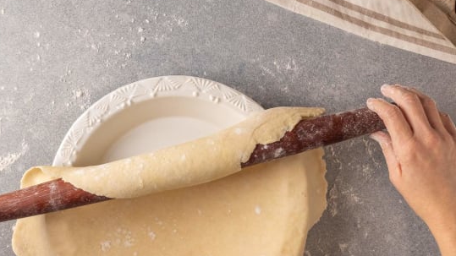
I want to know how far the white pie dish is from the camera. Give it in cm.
82.5 cm
